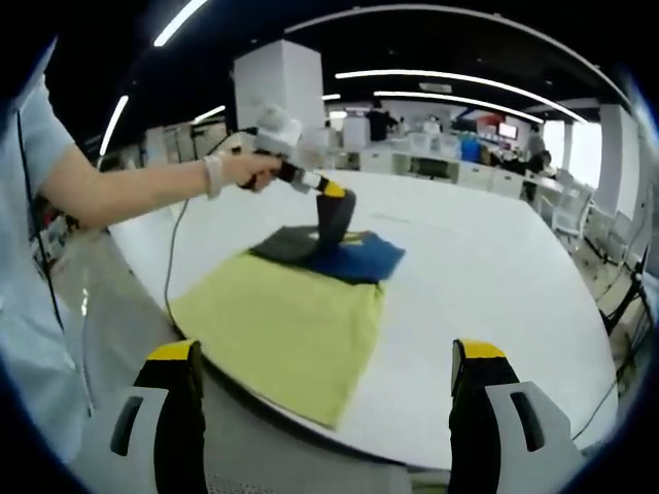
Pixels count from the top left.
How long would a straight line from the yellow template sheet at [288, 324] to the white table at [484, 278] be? 390 mm
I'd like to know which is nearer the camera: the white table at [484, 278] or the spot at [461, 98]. the white table at [484, 278]
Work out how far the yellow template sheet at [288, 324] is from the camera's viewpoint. 314 mm
